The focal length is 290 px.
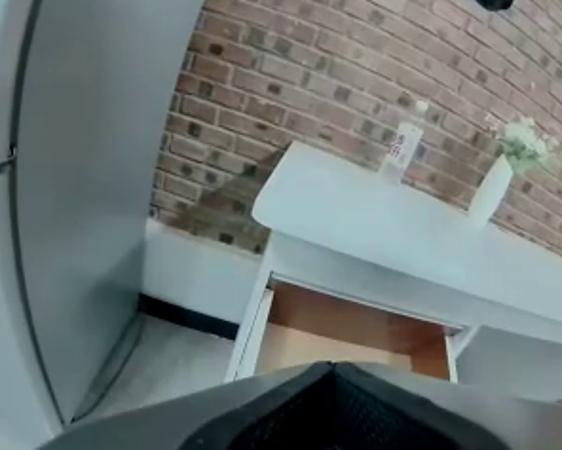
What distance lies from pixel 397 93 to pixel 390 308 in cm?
62.2

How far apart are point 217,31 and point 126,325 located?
92.0 cm

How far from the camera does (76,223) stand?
461 millimetres

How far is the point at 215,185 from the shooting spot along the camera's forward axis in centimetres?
84.1

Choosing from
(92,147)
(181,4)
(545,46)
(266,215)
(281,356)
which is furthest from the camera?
(545,46)

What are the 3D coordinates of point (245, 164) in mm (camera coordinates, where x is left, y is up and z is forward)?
(102, 172, 812)

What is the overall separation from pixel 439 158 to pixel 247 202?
591 millimetres

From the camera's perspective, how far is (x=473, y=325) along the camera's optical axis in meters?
0.332

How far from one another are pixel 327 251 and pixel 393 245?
75mm

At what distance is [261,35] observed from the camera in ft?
2.213

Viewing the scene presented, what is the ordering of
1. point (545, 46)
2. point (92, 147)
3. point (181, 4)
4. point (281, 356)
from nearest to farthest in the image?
1. point (281, 356)
2. point (92, 147)
3. point (181, 4)
4. point (545, 46)

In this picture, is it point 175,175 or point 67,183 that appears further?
point 175,175

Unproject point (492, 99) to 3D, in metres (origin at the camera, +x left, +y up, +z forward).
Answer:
(-0.622, 0.383, 0.676)

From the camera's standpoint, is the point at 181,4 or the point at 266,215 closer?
the point at 266,215

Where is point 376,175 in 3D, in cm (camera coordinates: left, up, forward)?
(-25.8, 13.6, 74.3)

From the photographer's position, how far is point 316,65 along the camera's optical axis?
2.283 feet

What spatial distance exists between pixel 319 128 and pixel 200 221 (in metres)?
0.454

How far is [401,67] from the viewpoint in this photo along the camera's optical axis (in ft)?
2.215

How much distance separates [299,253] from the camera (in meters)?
0.310

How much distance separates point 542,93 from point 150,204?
4.268 feet

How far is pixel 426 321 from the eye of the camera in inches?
13.73

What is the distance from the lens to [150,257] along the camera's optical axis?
90.4cm

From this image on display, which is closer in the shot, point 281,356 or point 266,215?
point 266,215
